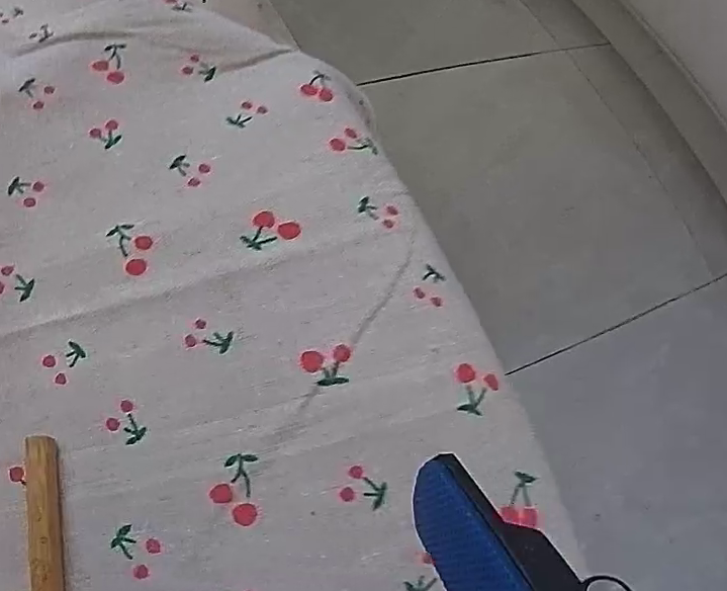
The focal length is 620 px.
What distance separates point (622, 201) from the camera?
561 millimetres

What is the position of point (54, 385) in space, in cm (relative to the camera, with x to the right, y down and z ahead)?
(-8.1, 2.4, 15.0)

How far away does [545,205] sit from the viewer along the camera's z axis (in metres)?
0.541

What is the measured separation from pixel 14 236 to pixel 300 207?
88 mm

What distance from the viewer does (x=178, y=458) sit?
14.9 centimetres

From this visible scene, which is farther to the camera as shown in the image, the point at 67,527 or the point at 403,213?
the point at 403,213

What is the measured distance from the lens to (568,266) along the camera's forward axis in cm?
51.6

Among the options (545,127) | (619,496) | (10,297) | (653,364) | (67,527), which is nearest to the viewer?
(67,527)

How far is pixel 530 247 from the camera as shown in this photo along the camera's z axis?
518 millimetres

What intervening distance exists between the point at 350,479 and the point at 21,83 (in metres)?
0.169

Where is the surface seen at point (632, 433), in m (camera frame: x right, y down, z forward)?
(0.223, 0.105, 0.461)

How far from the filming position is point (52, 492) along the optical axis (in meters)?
0.136

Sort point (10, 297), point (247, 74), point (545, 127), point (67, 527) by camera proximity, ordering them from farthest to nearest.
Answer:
point (545, 127), point (247, 74), point (10, 297), point (67, 527)

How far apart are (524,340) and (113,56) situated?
0.372 meters

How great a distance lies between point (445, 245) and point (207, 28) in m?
0.320

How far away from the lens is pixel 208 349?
16.3cm

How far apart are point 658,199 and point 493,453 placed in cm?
50.4

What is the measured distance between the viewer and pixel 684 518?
43.8 cm

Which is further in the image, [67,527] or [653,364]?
[653,364]

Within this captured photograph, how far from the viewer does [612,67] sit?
650mm

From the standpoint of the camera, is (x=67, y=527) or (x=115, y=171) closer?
(x=67, y=527)

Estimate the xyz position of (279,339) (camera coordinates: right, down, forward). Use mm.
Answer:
(-23, 12, 168)
